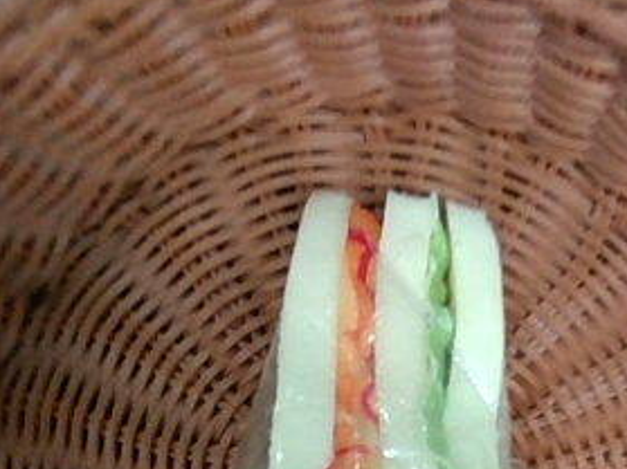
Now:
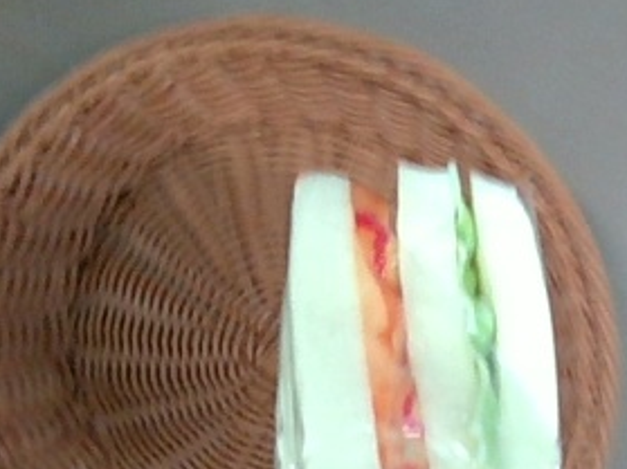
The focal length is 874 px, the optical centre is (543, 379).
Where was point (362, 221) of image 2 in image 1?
moved
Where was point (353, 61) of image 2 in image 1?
[612, 17]
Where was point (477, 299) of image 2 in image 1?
moved
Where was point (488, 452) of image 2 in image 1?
moved
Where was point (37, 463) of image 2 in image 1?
out of view
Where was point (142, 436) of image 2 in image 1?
out of view
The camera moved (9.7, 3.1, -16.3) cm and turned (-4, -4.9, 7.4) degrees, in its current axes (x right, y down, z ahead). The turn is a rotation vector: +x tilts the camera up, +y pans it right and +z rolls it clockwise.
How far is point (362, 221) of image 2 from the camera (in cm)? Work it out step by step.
In image 1: it moved, so can't triangulate
Depth by eye ≈ 14.8 cm
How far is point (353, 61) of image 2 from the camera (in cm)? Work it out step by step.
In image 1: (612, 17)
Lens distortion: small
Corrected for the turn = (612, 17) rotated by (4, 4.9, -7.4) degrees = (638, -71)
Parallax in x = 638 - 353 = 285 px
Pixels from centre = 638 - 543 = 95 px
Depth = (focal length × move right - pixels from centre × move ahead) / parallax = (874 × 9.7 - 95 × (-16.3)) / 285 = (8477.8 - (-1548.5)) / 285 = 10026.3 / 285 = 35.2 cm
